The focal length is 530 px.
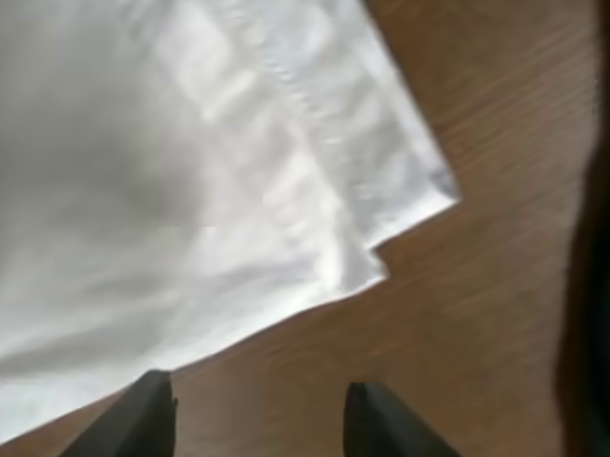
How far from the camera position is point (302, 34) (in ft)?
0.450

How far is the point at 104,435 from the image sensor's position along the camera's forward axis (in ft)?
0.219

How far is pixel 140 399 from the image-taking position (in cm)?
7.8

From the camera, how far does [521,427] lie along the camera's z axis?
177 mm

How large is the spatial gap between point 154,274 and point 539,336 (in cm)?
11.9

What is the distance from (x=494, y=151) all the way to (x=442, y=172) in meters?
0.014

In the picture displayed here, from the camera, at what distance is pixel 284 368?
0.176 metres

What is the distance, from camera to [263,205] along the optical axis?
0.510ft

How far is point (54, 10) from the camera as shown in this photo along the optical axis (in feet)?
0.456

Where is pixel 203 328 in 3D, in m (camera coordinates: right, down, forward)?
(-0.034, 0.033, 0.173)

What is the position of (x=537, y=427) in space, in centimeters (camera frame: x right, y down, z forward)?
(7.3, 6.3, 17.6)

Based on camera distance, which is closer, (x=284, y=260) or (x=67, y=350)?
(x=284, y=260)

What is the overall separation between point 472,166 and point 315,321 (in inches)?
2.62

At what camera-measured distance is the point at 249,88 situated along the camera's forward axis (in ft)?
0.470

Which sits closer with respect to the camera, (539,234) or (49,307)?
(539,234)

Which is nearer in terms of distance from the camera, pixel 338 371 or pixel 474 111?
pixel 474 111

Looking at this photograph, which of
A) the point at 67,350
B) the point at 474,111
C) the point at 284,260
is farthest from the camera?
the point at 67,350

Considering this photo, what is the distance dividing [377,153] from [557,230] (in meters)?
0.054

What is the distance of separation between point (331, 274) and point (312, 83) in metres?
0.057

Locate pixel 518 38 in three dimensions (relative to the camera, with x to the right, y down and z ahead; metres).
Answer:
(0.053, -0.048, 0.134)

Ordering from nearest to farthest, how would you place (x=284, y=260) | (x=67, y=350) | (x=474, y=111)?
1. (x=474, y=111)
2. (x=284, y=260)
3. (x=67, y=350)

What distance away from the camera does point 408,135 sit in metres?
0.145

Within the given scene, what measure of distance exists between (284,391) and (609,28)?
14.0 centimetres
